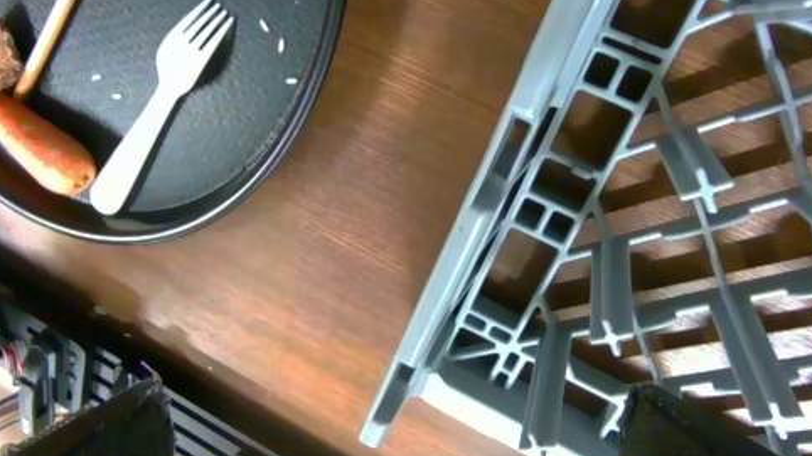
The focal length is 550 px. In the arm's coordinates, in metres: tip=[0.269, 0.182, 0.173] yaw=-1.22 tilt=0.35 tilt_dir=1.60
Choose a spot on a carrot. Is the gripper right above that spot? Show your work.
Carrot: pixel (44, 150)
Going straight down, the gripper lands at: (489, 241)
Error right in the picture ≈ -0.283 m
Error up in the picture ≈ -0.005 m, after correcting for the viewing angle (in raw pixels, the point is above the landing spot)
Picture right, in the arm's axes = (cos(yaw), sin(yaw)) = (cos(-1.22), sin(-1.22)) = (0.344, -0.939)
Picture up, in the arm's axes = (-sin(yaw), cos(yaw)) = (0.939, 0.344)
Move = error right × picture right + error up × picture up = -0.283 × (0.344, -0.939) + (-0.005) × (0.939, 0.344) = (-0.102, 0.264) m
New position = tip + move = (0.269, 0.182) + (-0.102, 0.264) = (0.167, 0.446) m
Length of the move = √((-0.102)² + 0.264²) = 0.283 m
Lined up (within 0.02 m)? 0.283 ≥ 0.02, so no
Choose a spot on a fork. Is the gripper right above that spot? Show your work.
Fork: pixel (191, 42)
Going straight down, the gripper lands at: (489, 241)
Error right in the picture ≈ -0.175 m
Error up in the picture ≈ 0.058 m
Picture right, in the arm's axes = (cos(yaw), sin(yaw)) = (cos(-1.22), sin(-1.22)) = (0.344, -0.939)
Picture up, in the arm's axes = (-sin(yaw), cos(yaw)) = (0.939, 0.344)
Move = error right × picture right + error up × picture up = -0.175 × (0.344, -0.939) + 0.058 × (0.939, 0.344) = (-0.006, 0.184) m
New position = tip + move = (0.269, 0.182) + (-0.006, 0.184) = (0.263, 0.366) m
Length of the move = √((-0.006)² + 0.184²) = 0.184 m
Lined up (within 0.02 m)? 0.184 ≥ 0.02, so no
